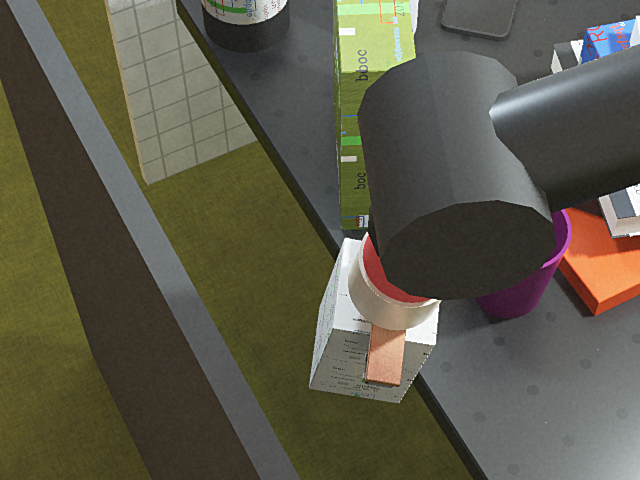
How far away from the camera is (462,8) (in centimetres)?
128.3

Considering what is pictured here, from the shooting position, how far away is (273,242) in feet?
6.17

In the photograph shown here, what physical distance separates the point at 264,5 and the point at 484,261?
0.62 m

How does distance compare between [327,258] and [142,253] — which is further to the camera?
[327,258]

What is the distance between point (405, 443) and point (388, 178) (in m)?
1.09

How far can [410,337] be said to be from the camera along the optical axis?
33.40 inches

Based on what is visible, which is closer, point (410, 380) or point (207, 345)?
point (207, 345)

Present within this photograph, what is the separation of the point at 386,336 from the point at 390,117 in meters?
0.20

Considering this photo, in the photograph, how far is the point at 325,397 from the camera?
1.73 meters

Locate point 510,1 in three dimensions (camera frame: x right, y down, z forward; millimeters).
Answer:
(194, -243, 1287)

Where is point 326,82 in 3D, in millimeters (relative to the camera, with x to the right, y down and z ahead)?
(6, -154, 1240)

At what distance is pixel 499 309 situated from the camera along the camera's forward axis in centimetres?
107.2

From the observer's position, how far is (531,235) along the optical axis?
648mm

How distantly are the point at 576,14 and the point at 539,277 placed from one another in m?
0.38

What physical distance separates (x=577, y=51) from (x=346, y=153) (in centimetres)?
25.3

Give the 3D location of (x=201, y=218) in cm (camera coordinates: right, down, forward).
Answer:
(-17.9, -3.2, 190.7)

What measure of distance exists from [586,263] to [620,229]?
47 mm

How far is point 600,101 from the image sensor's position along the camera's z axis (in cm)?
63.8

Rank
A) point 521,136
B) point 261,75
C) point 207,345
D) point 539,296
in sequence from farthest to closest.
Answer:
point 261,75 → point 539,296 → point 207,345 → point 521,136

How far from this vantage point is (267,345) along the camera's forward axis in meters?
1.78

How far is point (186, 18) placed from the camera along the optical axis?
1306mm

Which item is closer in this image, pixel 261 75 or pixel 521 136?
pixel 521 136

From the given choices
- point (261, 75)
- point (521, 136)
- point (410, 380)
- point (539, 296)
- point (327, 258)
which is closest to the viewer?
point (521, 136)
